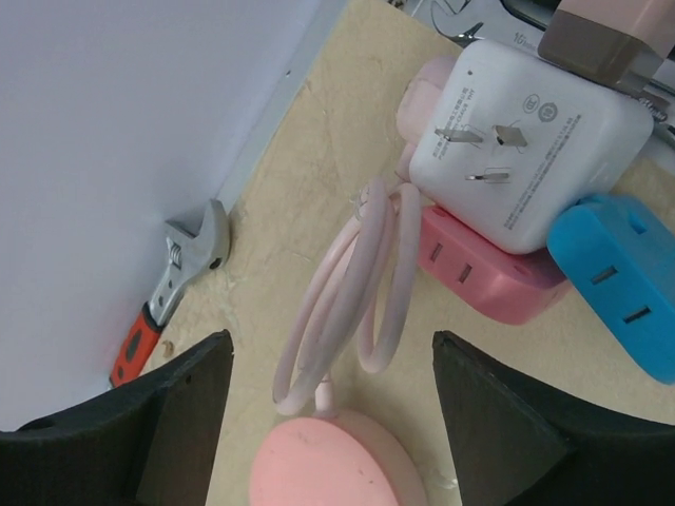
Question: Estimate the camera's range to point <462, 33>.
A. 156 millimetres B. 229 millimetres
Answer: B

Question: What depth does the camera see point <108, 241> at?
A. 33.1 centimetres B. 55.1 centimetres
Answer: A

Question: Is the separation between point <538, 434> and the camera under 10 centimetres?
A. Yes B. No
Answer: A

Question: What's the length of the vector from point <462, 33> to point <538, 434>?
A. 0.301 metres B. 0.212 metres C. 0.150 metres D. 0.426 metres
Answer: B

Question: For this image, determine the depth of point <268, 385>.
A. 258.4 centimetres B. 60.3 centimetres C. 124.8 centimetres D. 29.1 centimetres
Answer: D

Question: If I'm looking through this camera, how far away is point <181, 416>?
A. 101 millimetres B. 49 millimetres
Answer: A

